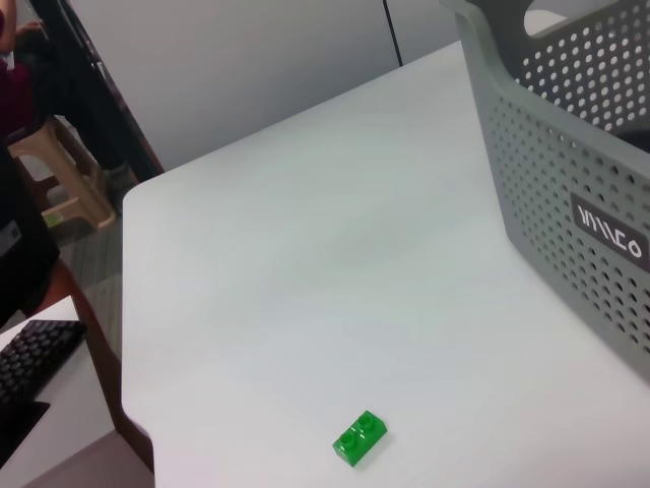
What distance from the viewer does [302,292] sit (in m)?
0.516

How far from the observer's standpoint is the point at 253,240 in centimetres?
60.0

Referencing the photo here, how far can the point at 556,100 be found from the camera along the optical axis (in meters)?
0.459

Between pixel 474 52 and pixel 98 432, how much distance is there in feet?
2.069

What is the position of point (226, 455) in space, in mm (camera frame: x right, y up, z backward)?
(-70, -140, -413)

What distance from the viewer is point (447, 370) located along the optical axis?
40.6cm

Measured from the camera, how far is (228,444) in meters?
0.421

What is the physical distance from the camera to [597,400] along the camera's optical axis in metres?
0.355

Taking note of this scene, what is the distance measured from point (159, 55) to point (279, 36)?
0.161 meters

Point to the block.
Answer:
(361, 437)

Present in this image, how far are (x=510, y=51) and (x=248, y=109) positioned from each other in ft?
1.705

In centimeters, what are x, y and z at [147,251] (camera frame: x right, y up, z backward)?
(-19.2, -0.5, -64.8)

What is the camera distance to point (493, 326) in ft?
1.381

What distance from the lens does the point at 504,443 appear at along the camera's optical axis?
35.4 cm

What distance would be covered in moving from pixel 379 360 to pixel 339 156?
30.0 centimetres

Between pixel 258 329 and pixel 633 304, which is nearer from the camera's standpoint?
pixel 633 304

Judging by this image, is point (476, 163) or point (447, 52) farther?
point (447, 52)

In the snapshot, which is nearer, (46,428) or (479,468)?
(479,468)
